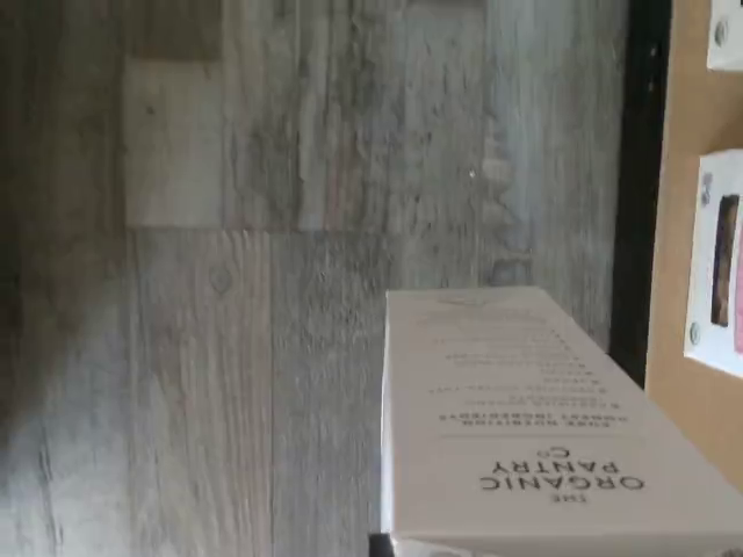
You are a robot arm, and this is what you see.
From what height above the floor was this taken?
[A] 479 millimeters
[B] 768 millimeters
A
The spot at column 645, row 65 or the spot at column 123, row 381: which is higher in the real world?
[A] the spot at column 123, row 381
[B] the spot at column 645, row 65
B
